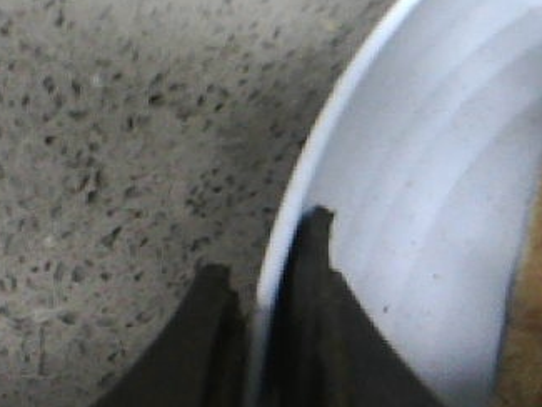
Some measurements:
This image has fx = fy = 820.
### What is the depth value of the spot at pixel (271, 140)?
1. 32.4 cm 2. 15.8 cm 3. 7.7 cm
2

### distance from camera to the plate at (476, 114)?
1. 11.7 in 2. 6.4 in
2

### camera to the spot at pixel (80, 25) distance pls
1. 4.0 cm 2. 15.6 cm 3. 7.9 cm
2

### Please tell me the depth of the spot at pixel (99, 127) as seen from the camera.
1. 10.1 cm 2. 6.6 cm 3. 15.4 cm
3

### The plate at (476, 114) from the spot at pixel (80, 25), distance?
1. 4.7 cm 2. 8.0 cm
2

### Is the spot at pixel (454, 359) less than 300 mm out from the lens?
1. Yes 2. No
1

